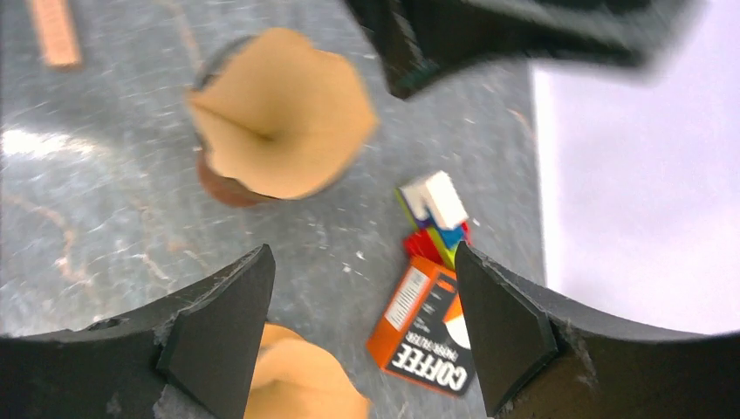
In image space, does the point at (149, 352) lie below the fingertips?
yes
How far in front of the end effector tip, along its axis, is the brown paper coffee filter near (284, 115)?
15.9 centimetres
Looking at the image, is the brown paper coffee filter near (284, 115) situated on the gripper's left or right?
left
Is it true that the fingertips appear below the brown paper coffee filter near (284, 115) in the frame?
yes
